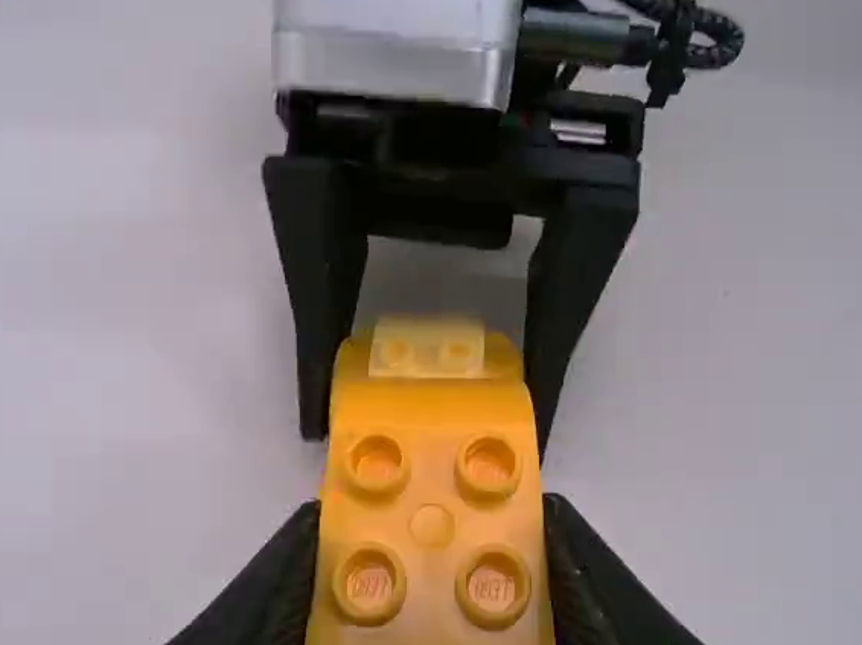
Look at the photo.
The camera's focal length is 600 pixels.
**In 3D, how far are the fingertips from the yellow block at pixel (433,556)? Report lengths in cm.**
1.4

